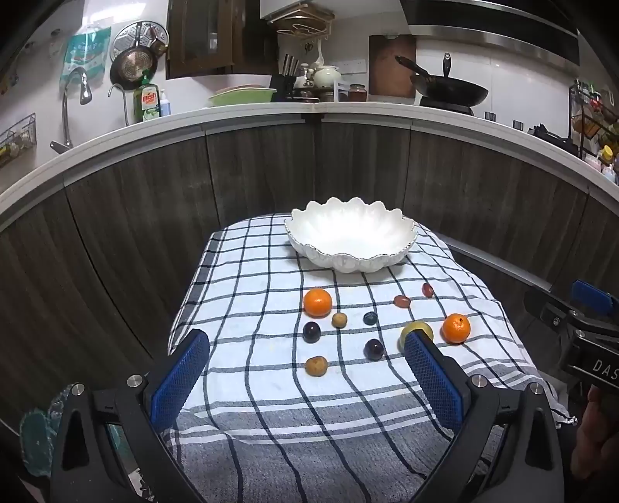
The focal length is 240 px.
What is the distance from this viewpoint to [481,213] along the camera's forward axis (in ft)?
1.793

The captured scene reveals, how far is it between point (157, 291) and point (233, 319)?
0.389 metres

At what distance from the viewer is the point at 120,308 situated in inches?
19.87

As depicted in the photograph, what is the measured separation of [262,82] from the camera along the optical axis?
1073mm

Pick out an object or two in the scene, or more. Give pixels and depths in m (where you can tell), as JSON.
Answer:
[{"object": "white counter", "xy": [348, 110], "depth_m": 0.664}, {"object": "yellow-green fruit", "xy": [418, 325]}, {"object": "checked cloth", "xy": [252, 309], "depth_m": 0.383}, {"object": "white scalloped bowl", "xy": [349, 239], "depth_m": 0.560}, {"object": "wok", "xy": [448, 93], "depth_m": 0.560}]

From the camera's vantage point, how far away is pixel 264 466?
0.622ft

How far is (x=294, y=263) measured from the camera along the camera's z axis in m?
0.492

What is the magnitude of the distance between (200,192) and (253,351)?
48.1cm

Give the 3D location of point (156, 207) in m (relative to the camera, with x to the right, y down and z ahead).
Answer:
(-0.381, -0.142, 0.511)

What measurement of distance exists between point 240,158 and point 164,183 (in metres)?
0.243

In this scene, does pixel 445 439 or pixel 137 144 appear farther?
pixel 137 144

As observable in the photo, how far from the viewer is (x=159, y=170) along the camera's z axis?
0.479m

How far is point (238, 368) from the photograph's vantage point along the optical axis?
289 millimetres

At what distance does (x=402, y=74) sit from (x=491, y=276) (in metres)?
1.044

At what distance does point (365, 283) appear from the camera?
431mm

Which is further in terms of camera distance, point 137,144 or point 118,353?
point 118,353

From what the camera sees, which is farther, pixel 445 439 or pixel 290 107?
pixel 290 107

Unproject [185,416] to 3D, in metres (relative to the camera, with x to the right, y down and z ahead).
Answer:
(-0.149, 0.190, 0.223)
